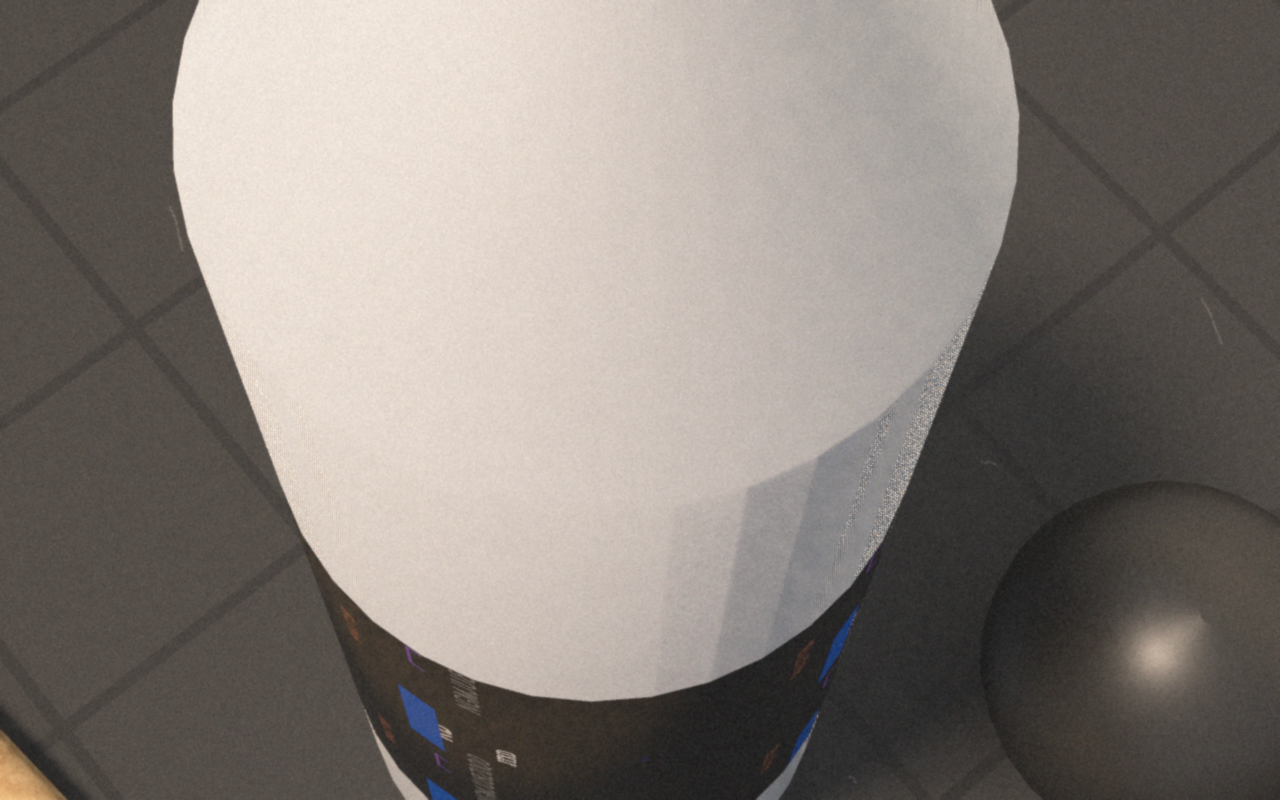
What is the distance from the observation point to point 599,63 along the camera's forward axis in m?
0.20

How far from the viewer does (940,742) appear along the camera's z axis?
46.0 centimetres

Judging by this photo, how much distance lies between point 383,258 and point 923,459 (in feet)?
0.91

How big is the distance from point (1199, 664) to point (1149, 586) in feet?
0.05

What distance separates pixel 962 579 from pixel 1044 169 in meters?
0.09

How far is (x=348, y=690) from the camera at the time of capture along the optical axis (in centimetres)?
46.1

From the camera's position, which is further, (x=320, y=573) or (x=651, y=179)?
(x=320, y=573)

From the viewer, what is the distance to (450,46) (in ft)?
0.66

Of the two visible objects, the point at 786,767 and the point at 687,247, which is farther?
the point at 786,767

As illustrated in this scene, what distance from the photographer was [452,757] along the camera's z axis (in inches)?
14.14

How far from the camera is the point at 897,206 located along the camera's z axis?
22.3 centimetres

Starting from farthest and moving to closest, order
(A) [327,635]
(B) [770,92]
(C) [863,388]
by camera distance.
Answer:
1. (A) [327,635]
2. (C) [863,388]
3. (B) [770,92]

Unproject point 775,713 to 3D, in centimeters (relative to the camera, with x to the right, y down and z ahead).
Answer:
(2.0, 4.6, 34.9)

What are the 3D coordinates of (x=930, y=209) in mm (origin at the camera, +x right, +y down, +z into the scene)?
(28, -18, 228)

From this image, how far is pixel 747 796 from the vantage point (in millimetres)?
404

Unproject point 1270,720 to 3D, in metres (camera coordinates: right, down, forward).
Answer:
(0.107, 0.054, 0.401)

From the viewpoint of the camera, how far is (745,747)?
0.36 m

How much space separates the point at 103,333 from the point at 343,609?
186 millimetres

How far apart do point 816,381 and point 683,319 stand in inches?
0.71

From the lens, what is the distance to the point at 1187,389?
487mm

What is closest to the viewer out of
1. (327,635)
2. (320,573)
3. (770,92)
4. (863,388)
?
(770,92)
